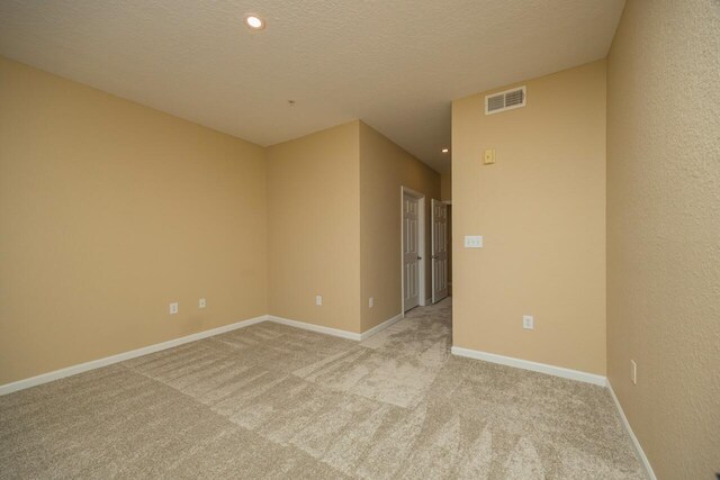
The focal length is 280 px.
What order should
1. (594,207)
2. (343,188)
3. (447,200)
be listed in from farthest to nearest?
(447,200)
(343,188)
(594,207)

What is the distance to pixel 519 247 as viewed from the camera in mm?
2570

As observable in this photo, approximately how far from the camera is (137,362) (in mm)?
2756

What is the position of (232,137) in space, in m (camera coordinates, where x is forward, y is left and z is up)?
(3.89, 1.80, 1.44)

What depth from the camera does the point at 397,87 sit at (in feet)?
8.80

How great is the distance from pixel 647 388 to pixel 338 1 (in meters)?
2.76

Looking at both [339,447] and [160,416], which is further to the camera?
[160,416]

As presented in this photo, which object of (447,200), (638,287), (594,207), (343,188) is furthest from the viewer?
(447,200)

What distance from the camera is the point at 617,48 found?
195cm

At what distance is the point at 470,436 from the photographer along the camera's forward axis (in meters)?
1.66

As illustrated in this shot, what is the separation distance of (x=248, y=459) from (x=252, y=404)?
0.56m

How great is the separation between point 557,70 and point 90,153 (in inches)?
171

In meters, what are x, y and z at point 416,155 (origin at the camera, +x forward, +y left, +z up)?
(4.80, -0.99, 1.47)

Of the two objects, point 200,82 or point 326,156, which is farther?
point 326,156

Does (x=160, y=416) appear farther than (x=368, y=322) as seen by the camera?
No

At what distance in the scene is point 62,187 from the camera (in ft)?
8.12

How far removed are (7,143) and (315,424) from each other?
322 cm

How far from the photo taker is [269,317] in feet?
14.1

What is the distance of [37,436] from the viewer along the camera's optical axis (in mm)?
1694

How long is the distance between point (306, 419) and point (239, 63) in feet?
9.16

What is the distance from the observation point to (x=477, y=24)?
189 centimetres

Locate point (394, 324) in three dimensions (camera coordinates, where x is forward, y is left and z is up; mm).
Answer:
(4027, -500, -1230)

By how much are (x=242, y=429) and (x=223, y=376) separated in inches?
34.3
